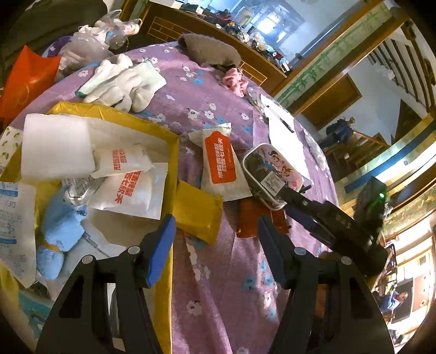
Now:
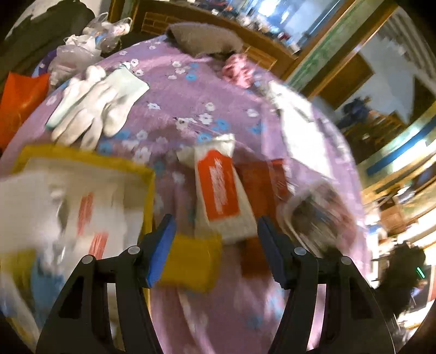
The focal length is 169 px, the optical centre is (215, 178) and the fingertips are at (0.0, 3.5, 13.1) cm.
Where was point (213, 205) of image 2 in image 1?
[216, 171]
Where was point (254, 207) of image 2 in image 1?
[247, 178]
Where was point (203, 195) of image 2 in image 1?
[209, 163]
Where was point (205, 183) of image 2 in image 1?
[210, 155]
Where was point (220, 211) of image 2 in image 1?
[221, 177]
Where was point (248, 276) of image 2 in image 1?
[242, 237]
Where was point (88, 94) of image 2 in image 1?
[118, 76]
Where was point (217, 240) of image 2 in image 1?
[218, 199]
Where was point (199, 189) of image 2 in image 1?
[205, 159]
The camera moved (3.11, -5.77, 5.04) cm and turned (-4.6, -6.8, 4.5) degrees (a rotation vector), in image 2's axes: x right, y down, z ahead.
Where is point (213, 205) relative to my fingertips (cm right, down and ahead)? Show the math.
Match in image 1: (216, 171)
Lens distortion: small
With the camera's turn undone = (216, 171) rotated by (4.6, 6.8, -4.5) degrees = (235, 156)
Disparity in y = 156 − 205 = -49 px
Pixels from centre = 156 − 178 = -22 px
Depth = (focal length × move down − pixels from centre × move ahead) / disparity = (169 × (-5.77) − (-22) × 5.04) / (-49) = (-975.13 − (-110.88)) / (-49) = -864.25 / (-49) = 17.6 cm
Right of the camera = (x − centre x) × depth / focal length = (213 − 215) × 17.6 / 169 = -0.2 cm
Down from the camera = (y − centre y) × depth / focal length = (205 − 178) × 17.6 / 169 = 2.8 cm
From the fingertips = (right, down, depth) − fingertips = (-0.2, 2.8, 17.6) − (0.0, 3.5, 13.1) = (-0.2, -0.7, 4.5) cm
Would the fingertips close on that exact spot? no
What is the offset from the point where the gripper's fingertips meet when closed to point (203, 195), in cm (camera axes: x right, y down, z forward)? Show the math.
Match in image 1: (209, 163)
Lens distortion: small
With the camera's turn undone = (209, 163) rotated by (4.6, 6.8, -4.5) degrees = (227, 149)
Disparity in y = 149 − 195 = -46 px
Pixels from centre = 149 − 178 = -29 px
Depth = (focal length × move down − pixels from centre × move ahead) / disparity = (169 × (-5.77) − (-29) × 5.04) / (-46) = (-975.13 − (-146.16)) / (-46) = -828.97 / (-46) = 18.0 cm
Right of the camera = (x − centre x) × depth / focal length = (203 − 215) × 18.0 / 169 = -1.3 cm
Down from the camera = (y − centre y) × depth / focal length = (195 − 178) × 18.0 / 169 = 1.8 cm
From the fingertips = (right, down, depth) − fingertips = (-1.3, 1.8, 18.0) − (0.0, 3.5, 13.1) = (-1.3, -1.7, 4.9) cm
Would the fingertips close on that exact spot? no
